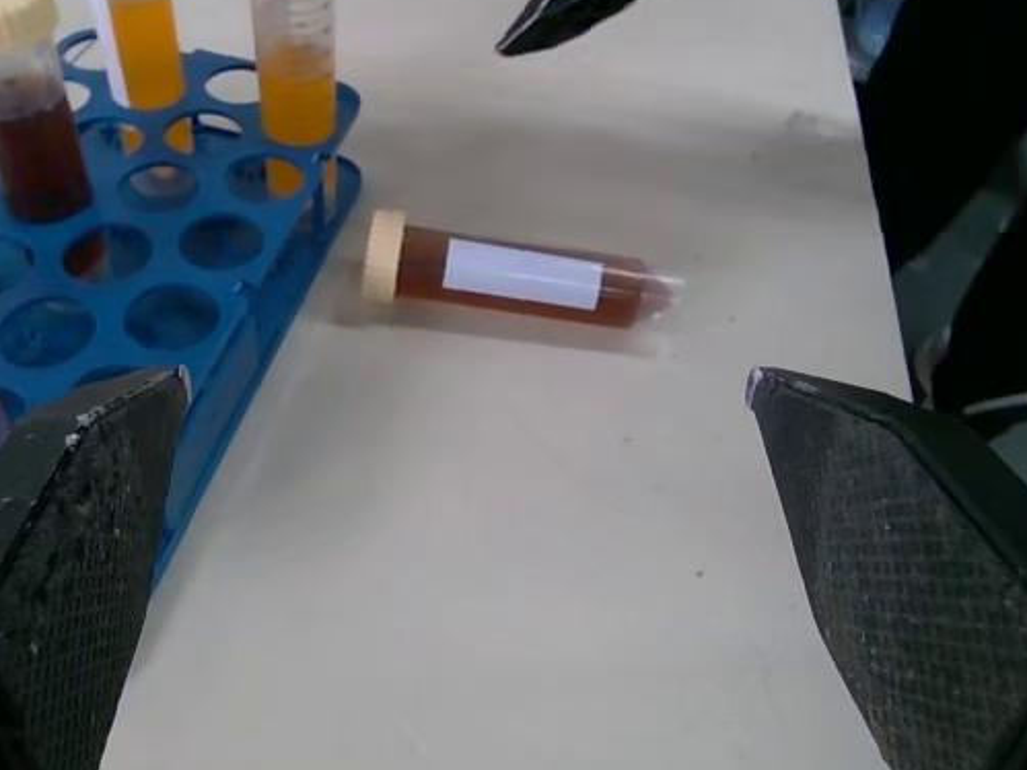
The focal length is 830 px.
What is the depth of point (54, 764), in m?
0.065
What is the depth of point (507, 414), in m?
0.283
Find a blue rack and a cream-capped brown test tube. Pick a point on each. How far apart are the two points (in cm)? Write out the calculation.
Blue rack: at (198, 289), depth ~ 25.2 cm
Cream-capped brown test tube: at (414, 264), depth ~ 29.2 cm
Offset across the image ~ 6.8 cm
Depth offset = 29.2 - 25.2 = 4.0 cm
Straight-line distance = sqrt(offset across the image**2 + depth offset**2) = sqrt(6.8**2 + 4.0**2) = 7.9 cm
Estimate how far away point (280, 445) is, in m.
0.268
